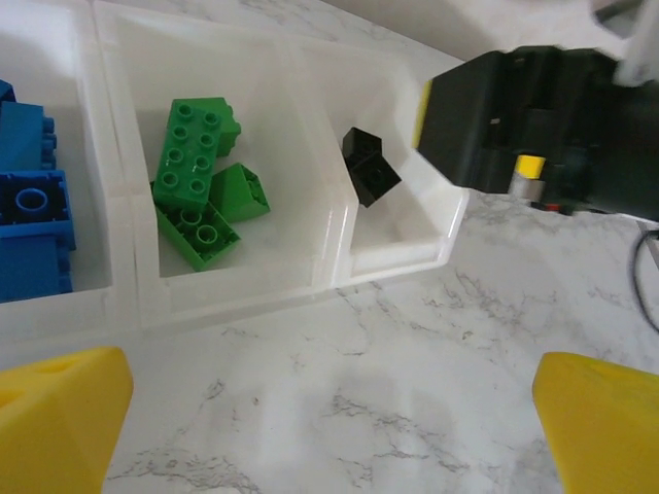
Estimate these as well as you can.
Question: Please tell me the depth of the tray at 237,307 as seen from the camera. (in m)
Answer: About 0.244 metres

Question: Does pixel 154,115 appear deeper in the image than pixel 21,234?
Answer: Yes

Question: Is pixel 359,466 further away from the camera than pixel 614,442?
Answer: Yes

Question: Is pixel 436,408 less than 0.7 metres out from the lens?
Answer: Yes

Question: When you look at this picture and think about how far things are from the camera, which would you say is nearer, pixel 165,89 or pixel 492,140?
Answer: Pixel 492,140

